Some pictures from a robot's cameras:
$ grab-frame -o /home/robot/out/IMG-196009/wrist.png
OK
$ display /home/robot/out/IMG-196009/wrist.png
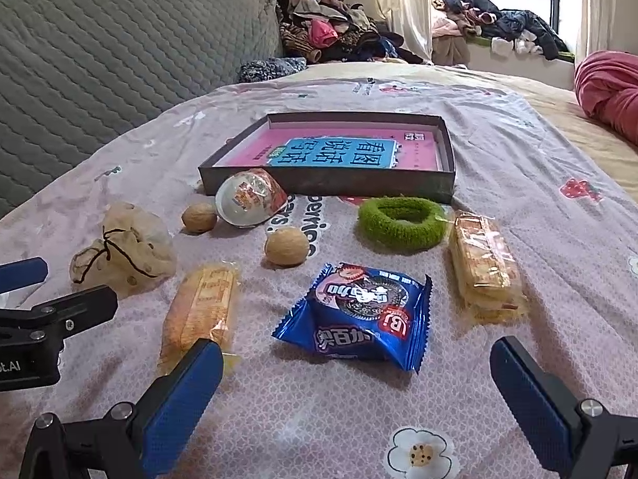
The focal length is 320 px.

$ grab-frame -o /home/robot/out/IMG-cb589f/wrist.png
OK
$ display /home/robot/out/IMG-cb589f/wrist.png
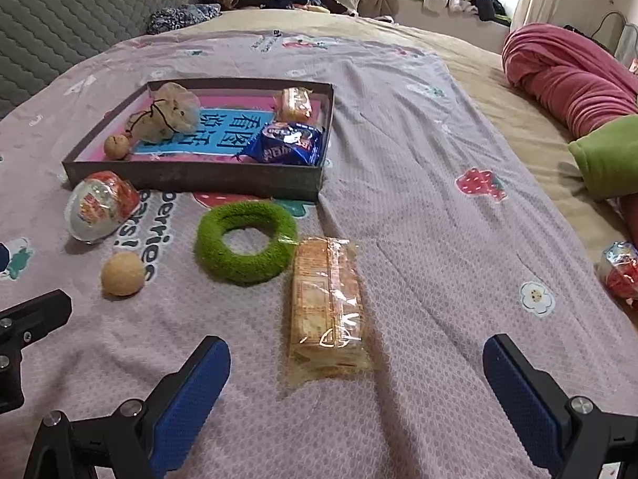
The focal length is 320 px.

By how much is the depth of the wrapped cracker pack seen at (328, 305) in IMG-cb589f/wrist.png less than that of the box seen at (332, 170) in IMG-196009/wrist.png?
154 mm
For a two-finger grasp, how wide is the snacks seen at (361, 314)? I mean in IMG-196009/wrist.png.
~74 mm
